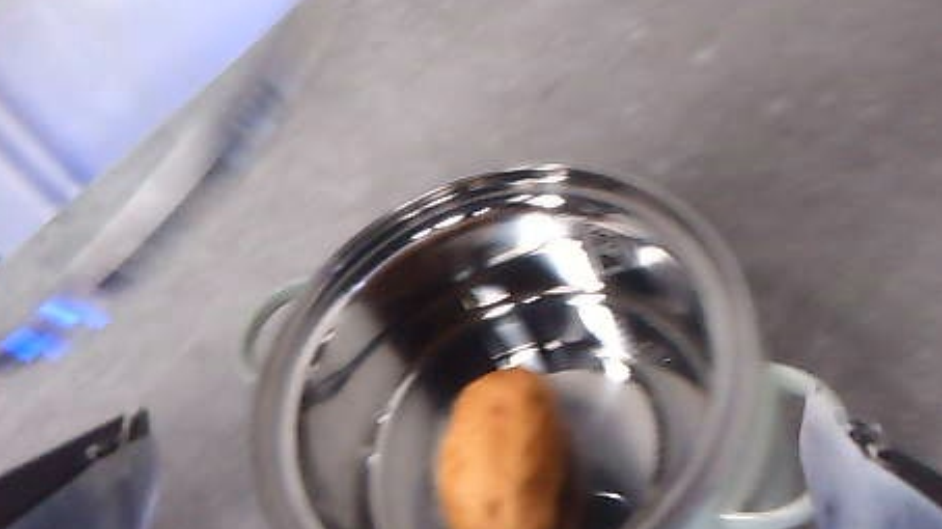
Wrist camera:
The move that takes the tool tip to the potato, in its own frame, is 0.7 centimeters right, 17.3 centimeters down and 24.5 centimeters forward.
